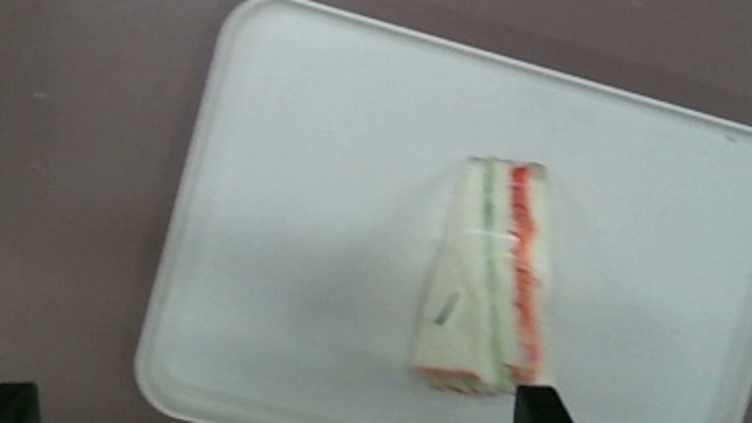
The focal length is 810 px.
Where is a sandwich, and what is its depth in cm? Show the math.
Pixel: (492, 280)
Edges: (480, 158), (480, 392)
Size in the image = 392 − 158 = 234 px
Actual size ≈ 14.5 cm
Distance from the camera = focal length × actual size / size in the image = 810 × 14.5 / 234 = 50.2 cm
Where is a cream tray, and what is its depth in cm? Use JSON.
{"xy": [320, 189], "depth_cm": 48.9}
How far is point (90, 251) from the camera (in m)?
0.487
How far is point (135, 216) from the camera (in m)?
0.487
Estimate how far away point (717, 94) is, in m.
0.496
